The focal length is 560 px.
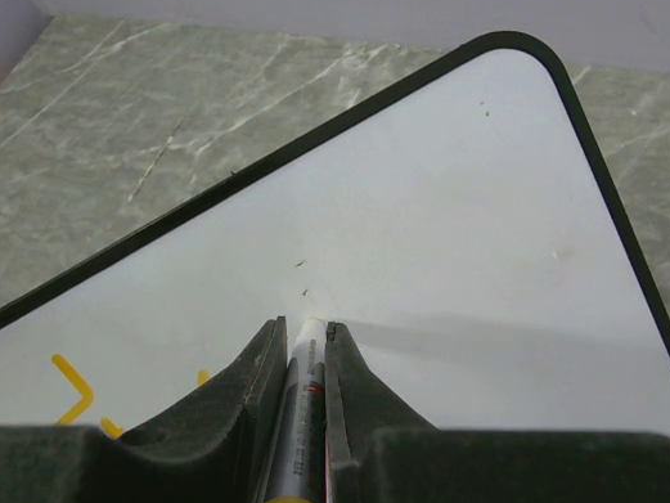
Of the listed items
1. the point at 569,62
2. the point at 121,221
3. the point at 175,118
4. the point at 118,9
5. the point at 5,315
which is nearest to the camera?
the point at 5,315

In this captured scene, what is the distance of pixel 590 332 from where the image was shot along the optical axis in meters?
0.195

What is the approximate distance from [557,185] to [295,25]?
437 mm

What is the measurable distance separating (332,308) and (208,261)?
0.045 meters

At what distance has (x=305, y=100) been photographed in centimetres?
51.8

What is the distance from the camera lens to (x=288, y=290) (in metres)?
0.191

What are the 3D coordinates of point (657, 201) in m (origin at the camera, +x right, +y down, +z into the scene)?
(0.222, -0.034, 0.386)

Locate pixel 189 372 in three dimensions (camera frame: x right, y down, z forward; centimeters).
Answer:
(-5.1, 4.2, 19.2)

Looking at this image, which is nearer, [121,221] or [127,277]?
[127,277]

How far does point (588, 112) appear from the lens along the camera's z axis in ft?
1.428

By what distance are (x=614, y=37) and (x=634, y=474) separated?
47.7cm

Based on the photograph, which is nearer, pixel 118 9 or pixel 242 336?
pixel 242 336

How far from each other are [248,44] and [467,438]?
0.596 m

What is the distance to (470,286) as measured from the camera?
0.192 metres

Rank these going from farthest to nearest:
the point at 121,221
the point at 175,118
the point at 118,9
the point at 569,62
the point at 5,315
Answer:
the point at 118,9 > the point at 175,118 > the point at 121,221 > the point at 569,62 > the point at 5,315

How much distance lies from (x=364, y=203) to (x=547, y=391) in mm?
93

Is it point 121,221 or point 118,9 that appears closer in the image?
point 121,221

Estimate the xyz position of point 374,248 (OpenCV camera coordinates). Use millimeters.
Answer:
(13, -1, 191)

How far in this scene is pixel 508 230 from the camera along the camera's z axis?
0.625 ft

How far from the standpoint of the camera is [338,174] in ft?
0.618

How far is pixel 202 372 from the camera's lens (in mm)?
192

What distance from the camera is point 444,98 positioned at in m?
0.186

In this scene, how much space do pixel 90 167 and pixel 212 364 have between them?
0.426 m
